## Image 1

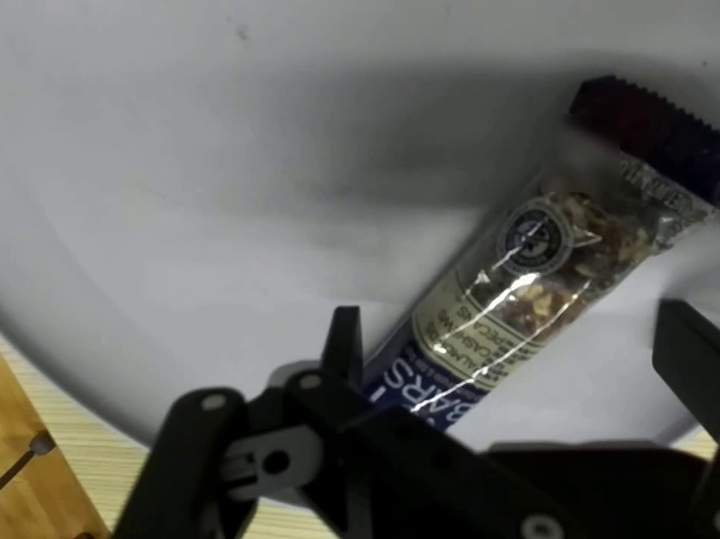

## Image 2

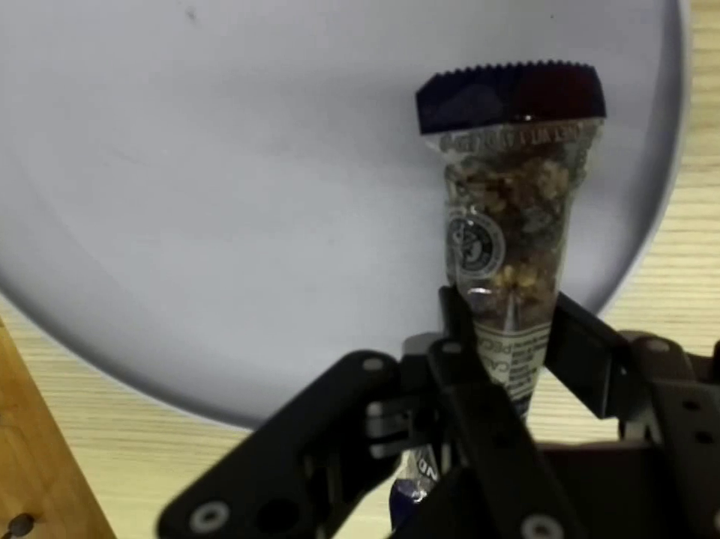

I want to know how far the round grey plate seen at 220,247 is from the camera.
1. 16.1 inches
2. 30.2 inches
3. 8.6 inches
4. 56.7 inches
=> 3. 8.6 inches
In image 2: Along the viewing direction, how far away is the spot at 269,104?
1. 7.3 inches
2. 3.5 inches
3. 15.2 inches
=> 1. 7.3 inches
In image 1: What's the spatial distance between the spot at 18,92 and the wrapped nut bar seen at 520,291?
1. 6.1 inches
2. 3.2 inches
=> 1. 6.1 inches
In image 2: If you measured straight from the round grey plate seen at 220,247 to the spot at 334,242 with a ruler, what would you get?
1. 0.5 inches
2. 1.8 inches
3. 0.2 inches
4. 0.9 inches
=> 2. 1.8 inches
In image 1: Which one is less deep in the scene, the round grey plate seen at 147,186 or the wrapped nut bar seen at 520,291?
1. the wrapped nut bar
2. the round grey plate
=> 1. the wrapped nut bar
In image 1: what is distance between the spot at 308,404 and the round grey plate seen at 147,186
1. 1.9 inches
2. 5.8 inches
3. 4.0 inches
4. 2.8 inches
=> 3. 4.0 inches
